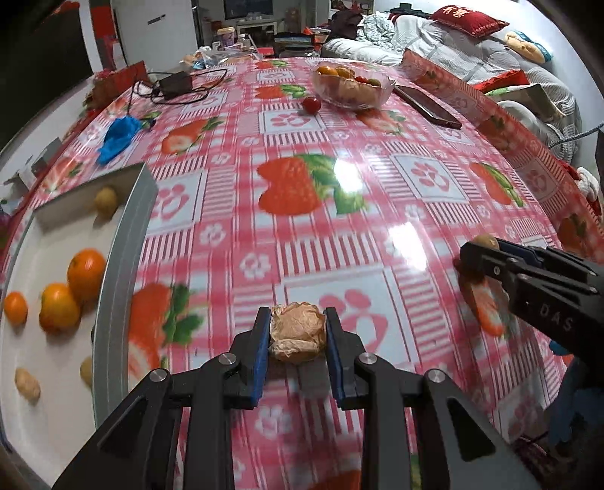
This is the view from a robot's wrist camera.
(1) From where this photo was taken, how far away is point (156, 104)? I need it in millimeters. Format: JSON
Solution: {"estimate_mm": 330}
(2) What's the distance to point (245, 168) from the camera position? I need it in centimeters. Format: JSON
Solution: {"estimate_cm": 19.1}
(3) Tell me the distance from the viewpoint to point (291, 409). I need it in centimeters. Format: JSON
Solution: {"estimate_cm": 9.9}
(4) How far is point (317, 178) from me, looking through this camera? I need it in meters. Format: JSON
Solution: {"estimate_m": 0.184}
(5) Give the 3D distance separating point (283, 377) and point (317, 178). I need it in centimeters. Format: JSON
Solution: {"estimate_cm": 15.0}
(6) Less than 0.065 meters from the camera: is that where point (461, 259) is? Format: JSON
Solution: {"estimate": false}
